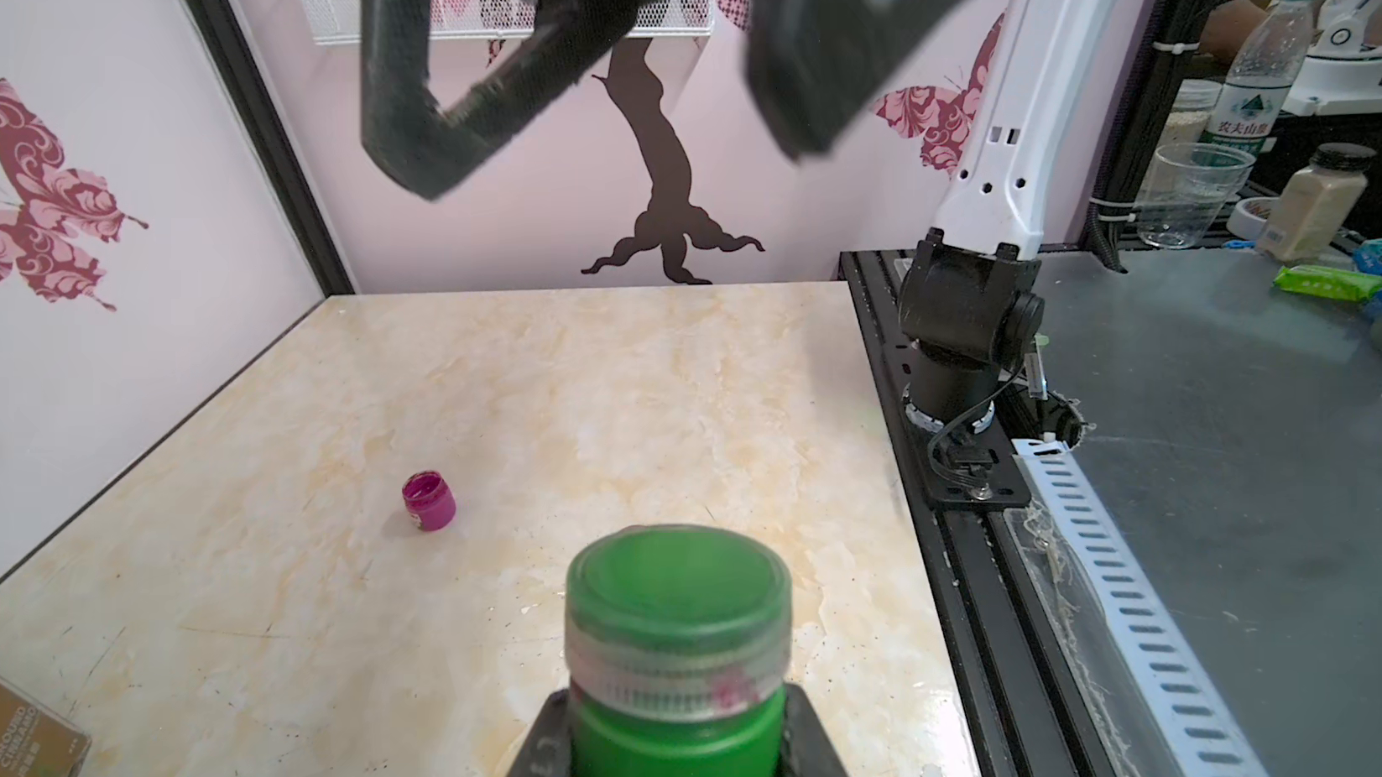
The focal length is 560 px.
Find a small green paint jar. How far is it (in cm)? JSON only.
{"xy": [678, 602], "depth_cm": 7.3}
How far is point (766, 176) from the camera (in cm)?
71.6
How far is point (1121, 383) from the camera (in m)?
0.50
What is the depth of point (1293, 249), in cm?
63.7
